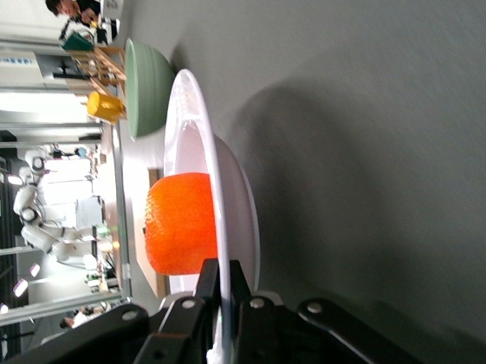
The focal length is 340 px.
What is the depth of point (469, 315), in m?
0.11
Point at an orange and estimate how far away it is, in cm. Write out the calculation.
Pixel: (180, 230)
Endpoints: (175, 175), (183, 274)
Size in pixels = √((183 − 175)² + (274 − 175)²) = 99 px
True size ≈ 6.1 cm
Depth = focal length × true size / size in pixels = 340 × 6.1 / 99 = 20.9 cm
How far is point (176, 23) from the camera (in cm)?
43.5
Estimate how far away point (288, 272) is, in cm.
21.0
